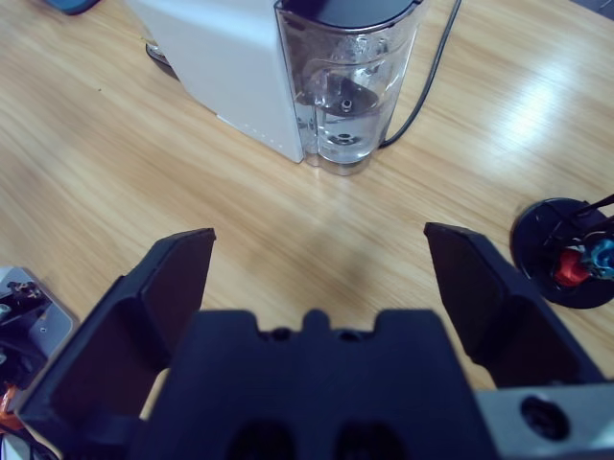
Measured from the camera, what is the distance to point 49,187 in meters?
0.335

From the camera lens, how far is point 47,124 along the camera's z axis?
36.3cm

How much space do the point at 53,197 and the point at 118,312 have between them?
37.4 centimetres

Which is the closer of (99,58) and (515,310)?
(515,310)

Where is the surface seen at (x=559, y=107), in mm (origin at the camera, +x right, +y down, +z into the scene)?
(286, -159, 325)

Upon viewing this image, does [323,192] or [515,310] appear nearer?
[515,310]

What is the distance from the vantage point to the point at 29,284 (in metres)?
0.281

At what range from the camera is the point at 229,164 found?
1.078 ft

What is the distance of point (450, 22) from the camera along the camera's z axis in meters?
0.360

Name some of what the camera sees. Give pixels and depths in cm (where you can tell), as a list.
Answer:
- capsule stand (566,251): 24.6 cm
- water tank (347,80)

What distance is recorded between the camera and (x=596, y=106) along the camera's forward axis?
1.060 ft

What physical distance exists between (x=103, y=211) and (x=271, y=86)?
0.244 m

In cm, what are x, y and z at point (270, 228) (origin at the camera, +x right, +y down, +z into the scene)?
(-4.8, -1.6, 30.4)

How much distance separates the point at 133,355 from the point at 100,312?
0.016 m

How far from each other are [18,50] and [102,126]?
0.251 metres

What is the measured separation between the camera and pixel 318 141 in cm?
27.3

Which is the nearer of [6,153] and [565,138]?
[565,138]

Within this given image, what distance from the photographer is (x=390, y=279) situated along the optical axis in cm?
28.2
